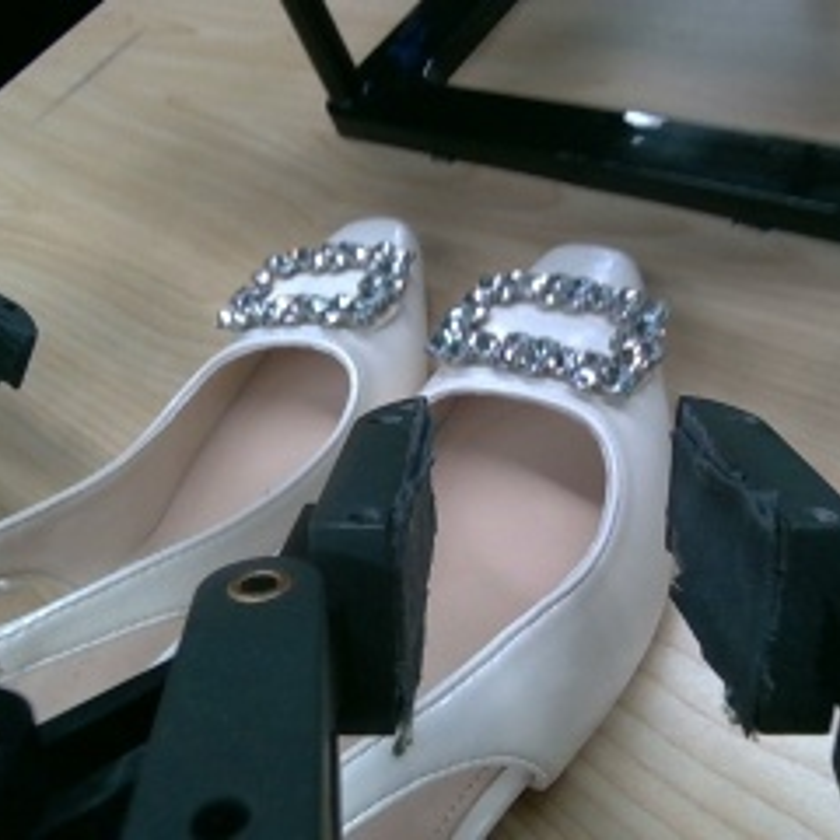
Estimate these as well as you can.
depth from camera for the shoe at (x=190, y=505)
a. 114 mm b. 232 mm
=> b.
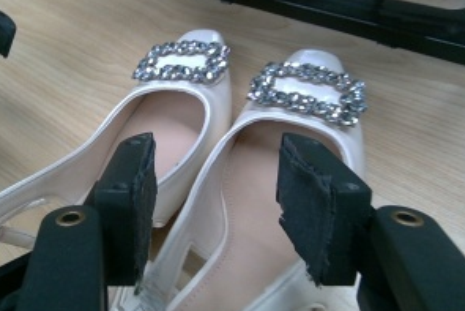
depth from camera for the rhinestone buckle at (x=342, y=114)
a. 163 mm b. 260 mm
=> a.
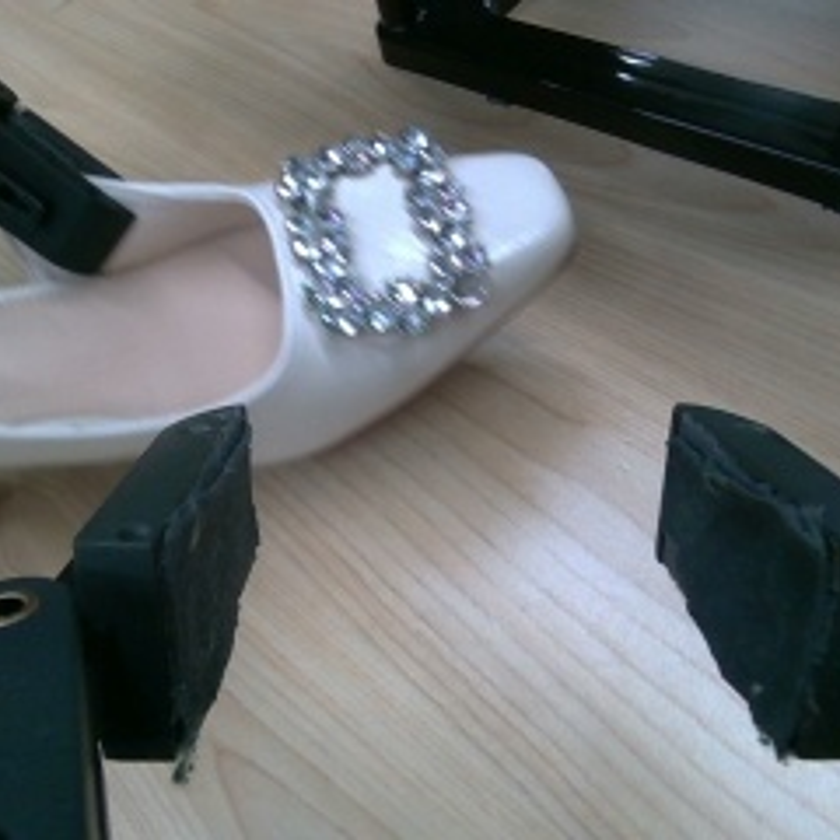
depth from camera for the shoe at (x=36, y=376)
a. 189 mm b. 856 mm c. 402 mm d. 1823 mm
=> a.
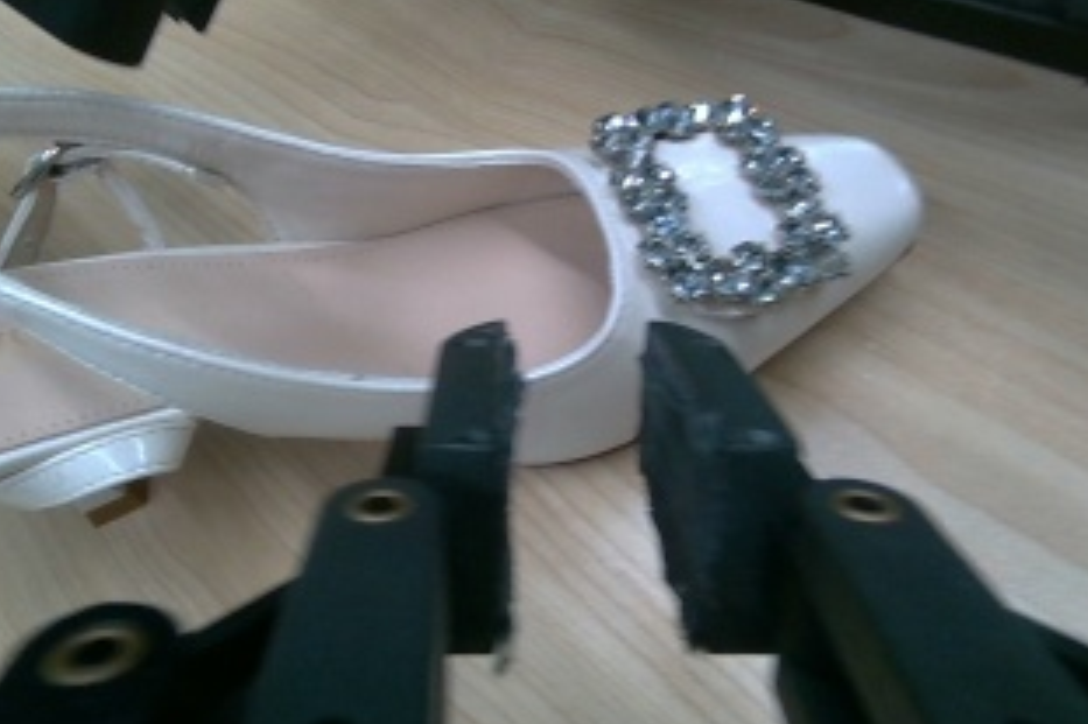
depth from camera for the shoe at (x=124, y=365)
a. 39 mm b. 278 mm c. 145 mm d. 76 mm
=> c.
